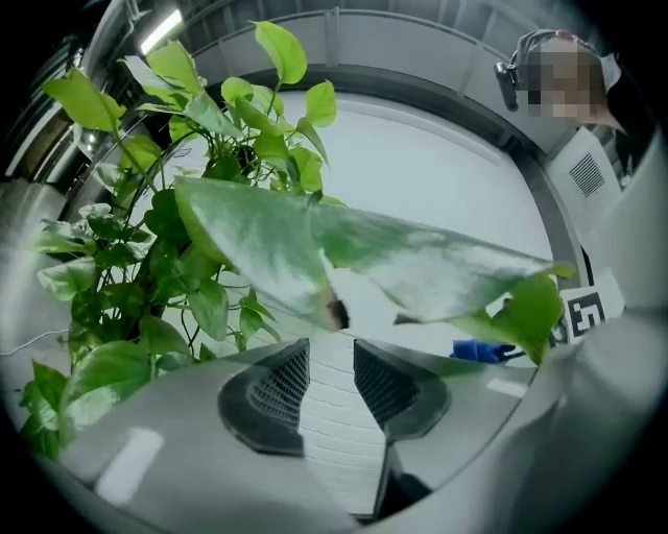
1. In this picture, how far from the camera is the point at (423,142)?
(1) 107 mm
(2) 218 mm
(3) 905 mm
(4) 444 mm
3
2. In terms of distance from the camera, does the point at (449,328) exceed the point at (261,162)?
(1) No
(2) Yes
2
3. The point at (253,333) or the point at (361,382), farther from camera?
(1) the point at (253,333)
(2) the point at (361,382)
1
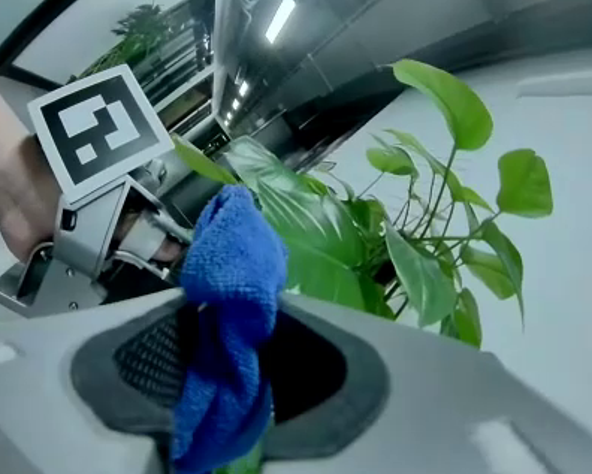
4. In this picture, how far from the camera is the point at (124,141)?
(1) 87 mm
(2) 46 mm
1
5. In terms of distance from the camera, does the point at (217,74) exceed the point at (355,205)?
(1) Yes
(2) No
1
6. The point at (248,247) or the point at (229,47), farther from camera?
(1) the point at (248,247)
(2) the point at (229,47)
2
